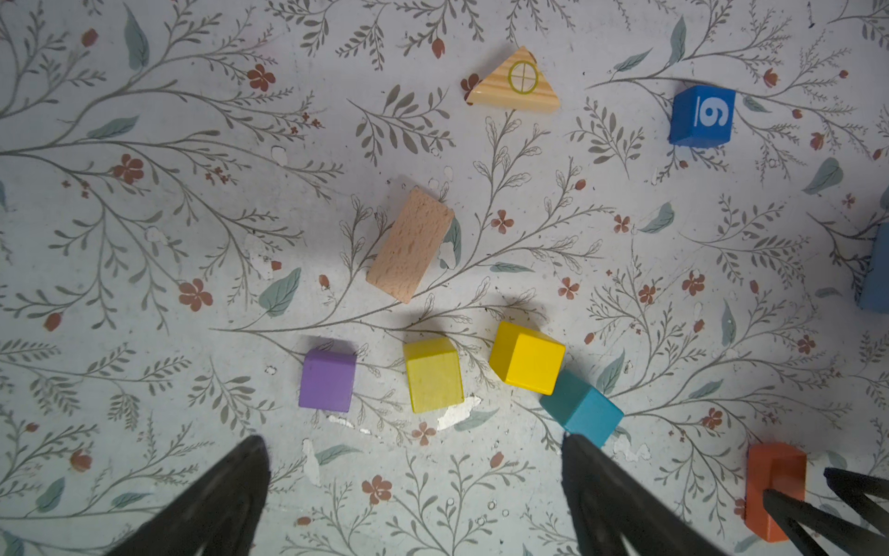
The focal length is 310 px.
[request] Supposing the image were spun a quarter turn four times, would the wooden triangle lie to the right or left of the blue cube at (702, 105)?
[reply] left
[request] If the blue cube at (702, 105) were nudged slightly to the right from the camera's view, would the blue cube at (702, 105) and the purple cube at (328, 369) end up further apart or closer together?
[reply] further apart
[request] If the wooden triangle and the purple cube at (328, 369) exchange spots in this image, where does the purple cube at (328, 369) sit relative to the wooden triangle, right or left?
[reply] right
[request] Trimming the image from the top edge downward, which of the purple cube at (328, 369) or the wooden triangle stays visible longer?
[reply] the purple cube
